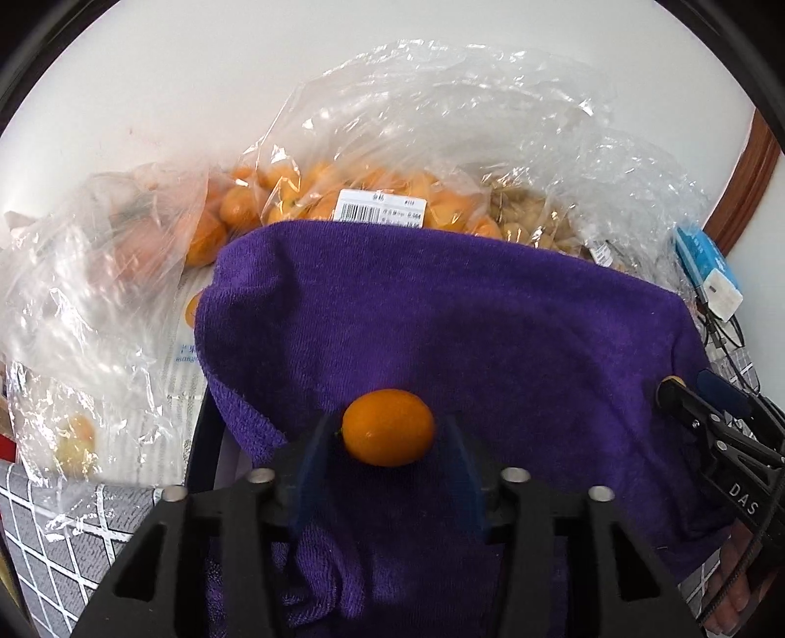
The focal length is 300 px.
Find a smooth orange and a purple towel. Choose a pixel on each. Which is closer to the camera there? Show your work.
Smooth orange: at (388, 428), depth ≈ 10.3 cm
Purple towel: at (552, 351), depth ≈ 16.0 cm
Depths: 10.3 < 16.0
Closer: smooth orange
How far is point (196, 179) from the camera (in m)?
0.156
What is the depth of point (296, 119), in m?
0.154
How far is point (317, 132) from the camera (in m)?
0.164
